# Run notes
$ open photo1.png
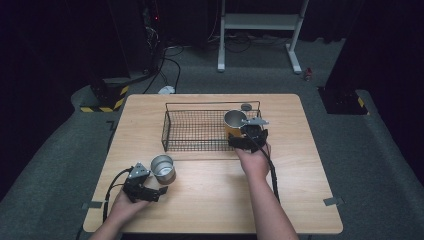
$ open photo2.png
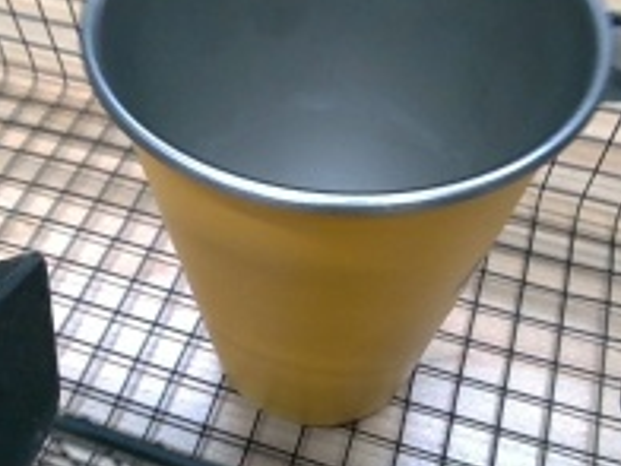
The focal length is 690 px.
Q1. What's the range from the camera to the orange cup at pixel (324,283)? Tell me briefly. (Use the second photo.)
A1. Roughly 11.1 cm.

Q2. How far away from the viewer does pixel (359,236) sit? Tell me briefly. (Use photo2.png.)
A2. 9.7 cm.

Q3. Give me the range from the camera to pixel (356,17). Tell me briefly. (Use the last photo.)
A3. Roughly 15.9 cm.

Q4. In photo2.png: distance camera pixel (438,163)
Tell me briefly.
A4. Somewhere near 16.7 cm.

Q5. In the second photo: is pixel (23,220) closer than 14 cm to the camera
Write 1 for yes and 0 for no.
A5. 0

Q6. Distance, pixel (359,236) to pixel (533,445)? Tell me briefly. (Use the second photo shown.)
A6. Just about 12.1 cm.

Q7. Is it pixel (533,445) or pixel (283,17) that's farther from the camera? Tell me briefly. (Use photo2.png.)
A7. Pixel (533,445) lies farther out.

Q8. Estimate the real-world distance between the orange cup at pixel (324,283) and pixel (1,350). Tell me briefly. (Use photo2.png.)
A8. 5.2 cm

